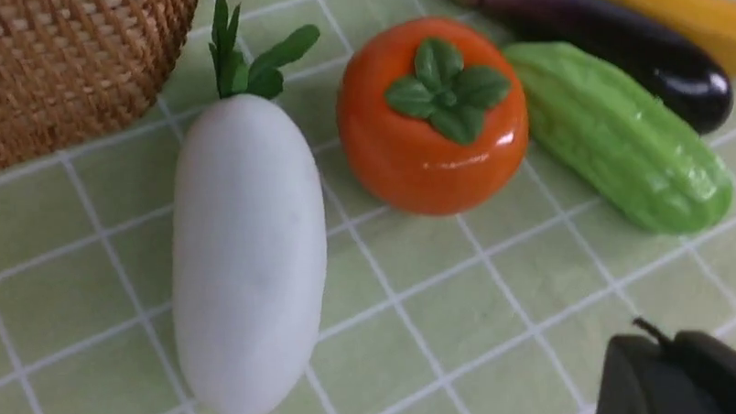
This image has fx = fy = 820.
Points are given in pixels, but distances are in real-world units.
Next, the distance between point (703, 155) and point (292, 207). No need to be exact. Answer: approximately 192mm
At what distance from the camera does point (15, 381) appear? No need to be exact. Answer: approximately 307mm
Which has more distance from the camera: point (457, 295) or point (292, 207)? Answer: point (457, 295)
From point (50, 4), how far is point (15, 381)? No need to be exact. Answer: approximately 144mm
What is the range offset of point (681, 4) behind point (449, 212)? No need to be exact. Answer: approximately 80mm
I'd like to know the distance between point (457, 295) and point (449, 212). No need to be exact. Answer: approximately 45mm
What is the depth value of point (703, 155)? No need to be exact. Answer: approximately 373mm
